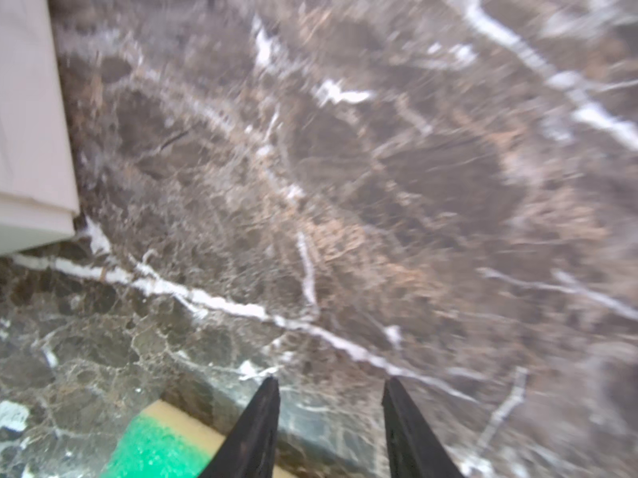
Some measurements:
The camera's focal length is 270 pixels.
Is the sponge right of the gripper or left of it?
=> Left
